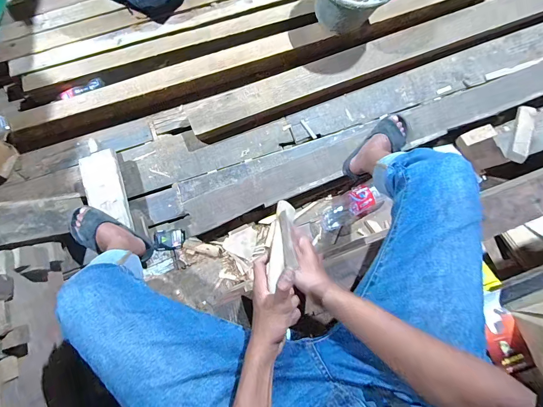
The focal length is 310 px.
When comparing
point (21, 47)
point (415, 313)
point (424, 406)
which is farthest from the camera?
point (21, 47)

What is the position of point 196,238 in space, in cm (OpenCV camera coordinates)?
(-26.0, 11.5, 106.6)

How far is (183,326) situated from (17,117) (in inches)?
39.09

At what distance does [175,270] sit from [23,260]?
0.477m

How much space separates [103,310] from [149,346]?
8.5 centimetres

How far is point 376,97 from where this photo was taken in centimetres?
123.8

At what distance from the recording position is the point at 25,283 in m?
0.633

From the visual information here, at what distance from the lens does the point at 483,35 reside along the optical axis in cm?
112.7

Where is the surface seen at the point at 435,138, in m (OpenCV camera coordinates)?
(0.576, -0.236, 1.149)

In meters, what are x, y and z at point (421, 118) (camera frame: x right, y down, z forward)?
(0.511, -0.299, 1.107)

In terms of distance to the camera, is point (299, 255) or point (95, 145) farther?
point (95, 145)

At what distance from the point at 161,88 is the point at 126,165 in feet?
0.993

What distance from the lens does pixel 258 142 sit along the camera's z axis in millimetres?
1163

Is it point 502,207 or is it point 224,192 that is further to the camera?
point 224,192

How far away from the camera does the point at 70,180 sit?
1058 millimetres

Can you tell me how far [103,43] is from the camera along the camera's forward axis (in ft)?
3.376

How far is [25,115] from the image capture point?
0.965 metres

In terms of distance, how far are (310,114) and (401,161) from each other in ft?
1.914

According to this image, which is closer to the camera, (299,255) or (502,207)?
(299,255)

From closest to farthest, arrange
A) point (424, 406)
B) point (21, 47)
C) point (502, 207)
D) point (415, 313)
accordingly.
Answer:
point (424, 406) → point (415, 313) → point (502, 207) → point (21, 47)

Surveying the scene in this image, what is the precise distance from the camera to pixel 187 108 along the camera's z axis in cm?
111.8

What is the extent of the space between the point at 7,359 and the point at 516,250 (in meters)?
1.385

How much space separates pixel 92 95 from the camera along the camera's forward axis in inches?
39.28
